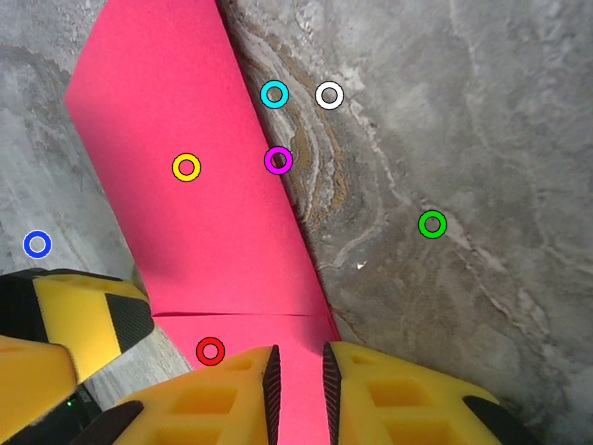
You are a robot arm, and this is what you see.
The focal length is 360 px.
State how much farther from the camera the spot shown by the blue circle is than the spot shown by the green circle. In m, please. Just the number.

0.288

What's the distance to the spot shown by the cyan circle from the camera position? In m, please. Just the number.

0.084

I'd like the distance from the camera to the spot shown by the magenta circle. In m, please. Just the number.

0.089

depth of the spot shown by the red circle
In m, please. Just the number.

0.142

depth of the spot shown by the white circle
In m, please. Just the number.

0.074

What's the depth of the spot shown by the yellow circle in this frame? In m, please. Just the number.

0.115

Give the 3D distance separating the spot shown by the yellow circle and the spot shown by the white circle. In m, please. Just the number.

0.059

